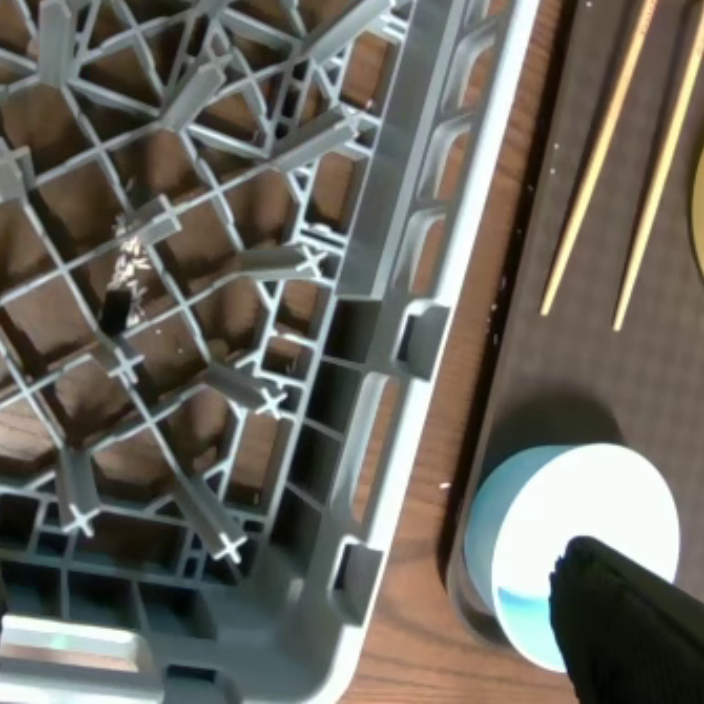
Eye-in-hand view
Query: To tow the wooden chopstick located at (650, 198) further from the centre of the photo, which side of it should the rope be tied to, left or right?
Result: right
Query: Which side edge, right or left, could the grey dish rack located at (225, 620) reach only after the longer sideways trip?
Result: right
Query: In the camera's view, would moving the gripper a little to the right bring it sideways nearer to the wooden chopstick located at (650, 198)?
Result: yes
